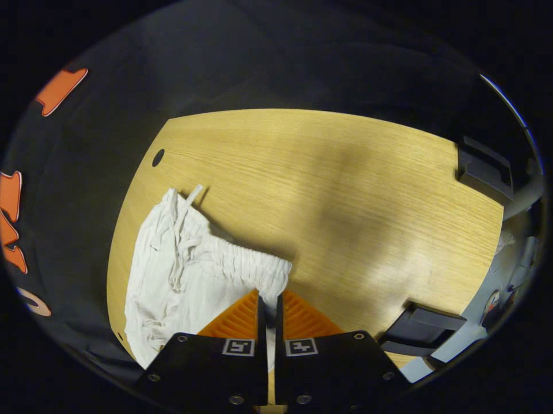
Prompt: Find out if pixel (311, 287) is farther than 100 millimeters from the camera
Yes or no?
Response: Yes.

Prompt: does the camera sit more than 290 millimeters from pixel (296, 276)
Yes or no?
Response: No.

Prompt: Figure out whether pixel (190, 103) or pixel (257, 168) is nearer the camera.
Response: pixel (257, 168)

Prompt: Let me check the distance from pixel (190, 103) to pixel (257, 168). (Unit: millimeters) Just the number.
Response: 418

Prompt: Please determine how far apart pixel (311, 287) and pixel (235, 134) are. (Unit: millimeters) Just the number.
Response: 228

Prompt: Which of these is closer to the viewer: pixel (235, 134) or pixel (302, 262)?
Response: pixel (302, 262)

